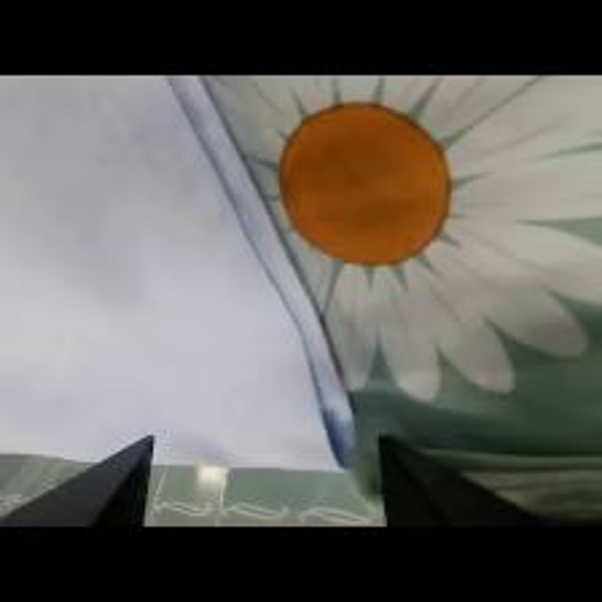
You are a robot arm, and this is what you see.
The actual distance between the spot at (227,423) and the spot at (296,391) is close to 1.3 inches.
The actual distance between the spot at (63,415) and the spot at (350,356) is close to 5.0 inches.
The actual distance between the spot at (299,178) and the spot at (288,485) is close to 4.8 inches.
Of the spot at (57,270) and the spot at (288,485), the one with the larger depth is the spot at (288,485).
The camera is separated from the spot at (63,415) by 9.5 inches.
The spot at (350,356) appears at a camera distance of 6.7 inches.
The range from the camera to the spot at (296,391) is 7.3 inches.
